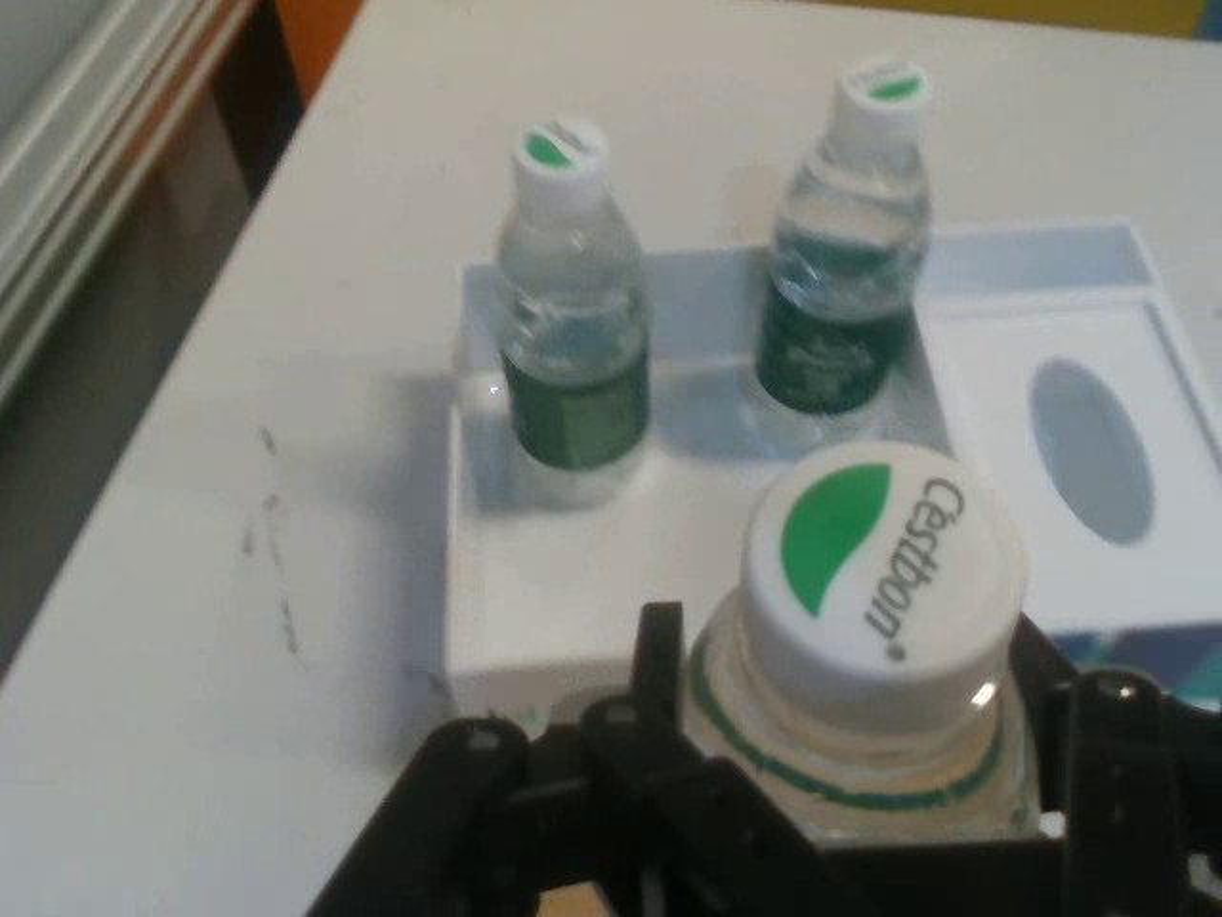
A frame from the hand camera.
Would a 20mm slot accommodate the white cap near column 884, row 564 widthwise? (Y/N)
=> N
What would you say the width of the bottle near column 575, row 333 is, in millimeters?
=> 53mm
